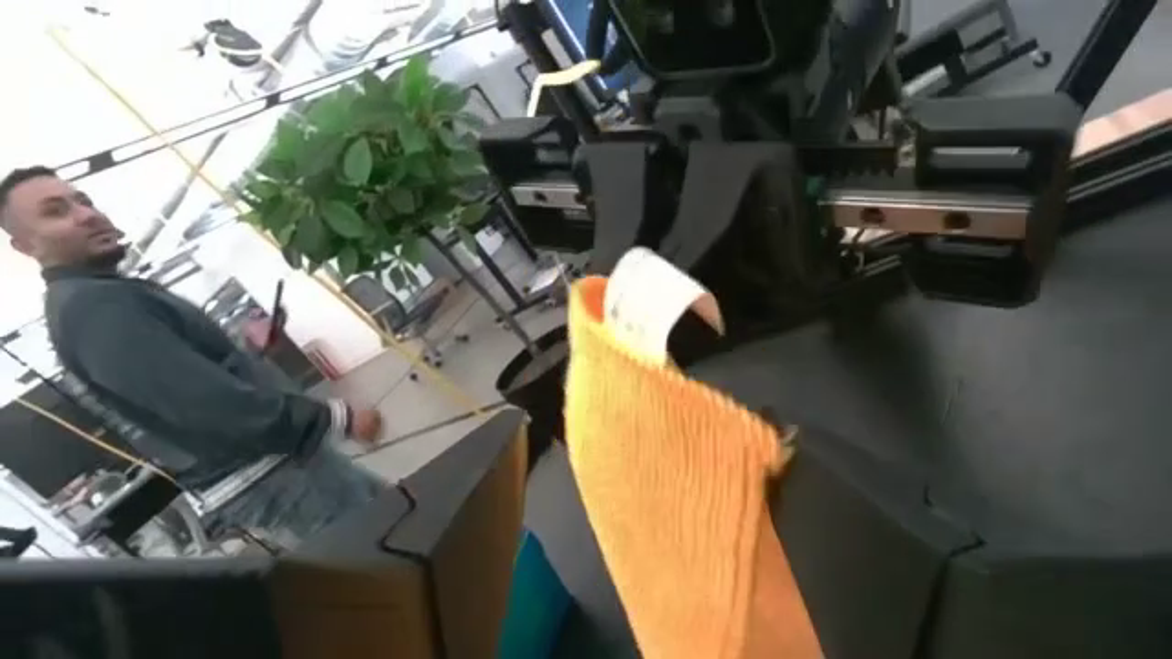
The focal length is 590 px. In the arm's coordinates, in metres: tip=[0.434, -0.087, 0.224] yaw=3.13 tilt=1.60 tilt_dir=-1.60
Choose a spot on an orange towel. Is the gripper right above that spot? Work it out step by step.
Orange towel: at (678, 456)
Where the gripper would land: (684, 496)
Offset right in the picture ~ 0.003 m
Offset up in the picture ~ 0.004 m
Picture right, in the arm's axes = (cos(yaw), sin(yaw)) = (cos(3.13), sin(3.13)) = (-1.000, 0.012)
Picture up, in the arm's axes = (-sin(yaw), cos(yaw)) = (-0.012, -1.000)
Move = offset right * picture right + offset up * picture up = 0.003 * (-1.000, 0.012) + 0.004 * (-0.012, -1.000) = (-0.003, -0.004) m
New position = tip + move = (0.434, -0.087) + (-0.003, -0.004) = (0.431, -0.091) m
Length of the move = sqrt((-0.003)**2 + (-0.004)**2) = 0.005 m
Lined up (within 0.02 m)? 0.005 < 0.02, so yes
